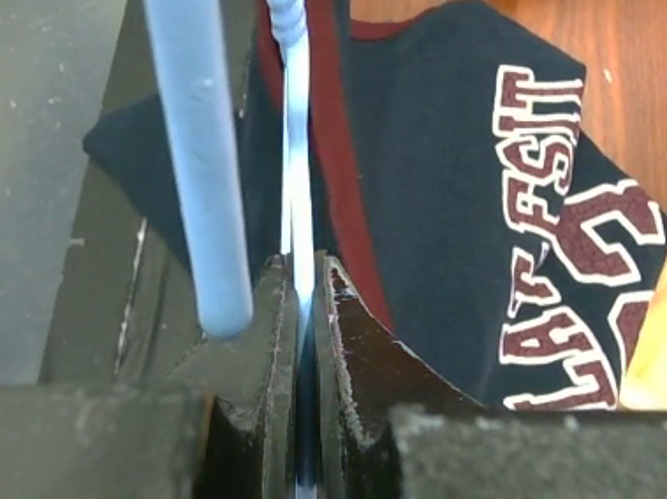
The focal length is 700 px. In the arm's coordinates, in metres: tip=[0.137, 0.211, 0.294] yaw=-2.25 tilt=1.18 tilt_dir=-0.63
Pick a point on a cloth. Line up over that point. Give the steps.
Cloth: pixel (488, 234)
Spot straight below the gripper: (369, 354)
Gap right in the image ≈ 0.062 m
Gap up in the image ≈ 0.046 m
Image right, in the arm's axes = (cos(yaw), sin(yaw)) = (cos(-2.25), sin(-2.25)) = (-0.628, -0.778)
Image up, in the arm's axes = (-sin(yaw), cos(yaw)) = (0.778, -0.628)
Move = gap right * image right + gap up * image up = 0.062 * (-0.628, -0.778) + 0.046 * (0.778, -0.628) = (-0.003, -0.077) m
Goal = tip + move = (0.137, 0.211) + (-0.003, -0.077) = (0.134, 0.134) m
Length of the move = sqrt((-0.003)^2 + (-0.077)^2) = 0.077 m
Lined up before the move (within 0.02 m)? 0.077 >= 0.02, so no
